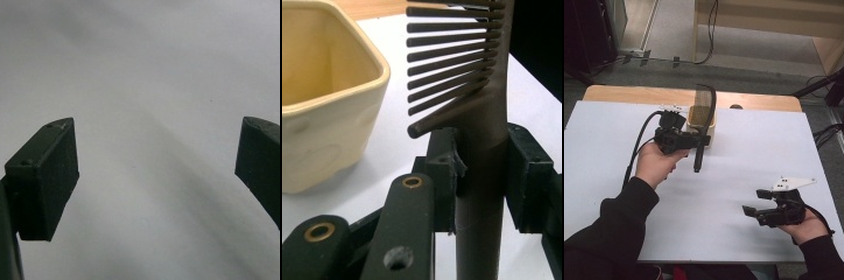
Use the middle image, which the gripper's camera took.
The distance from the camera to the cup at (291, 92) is 0.222m.
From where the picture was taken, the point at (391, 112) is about 0.290m away.
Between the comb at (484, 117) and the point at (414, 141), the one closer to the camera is the comb at (484, 117).
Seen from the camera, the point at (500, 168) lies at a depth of 0.091m.
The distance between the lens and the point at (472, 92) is 0.081m.
